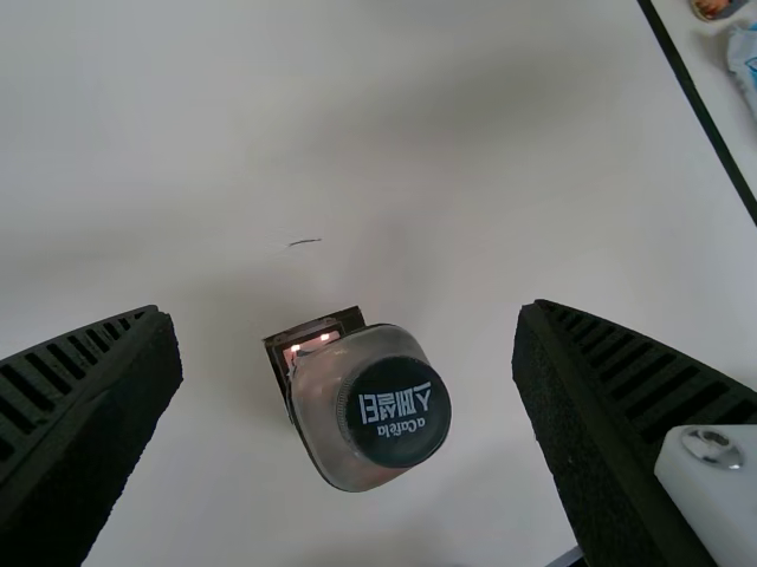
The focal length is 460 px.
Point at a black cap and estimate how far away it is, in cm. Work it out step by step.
Location: (393, 406)
Edge pixels: (345, 438), (445, 388)
Span in the image = sqrt((445 - 345)**2 + (438 - 388)**2) = 112 px
Real span ~ 3.7 cm
Distance from the camera = focal length * real span / span in the image = 460 * 3.7 / 112 = 15.2 cm
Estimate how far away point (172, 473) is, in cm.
28.6
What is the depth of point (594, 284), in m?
0.377
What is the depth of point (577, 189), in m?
0.392
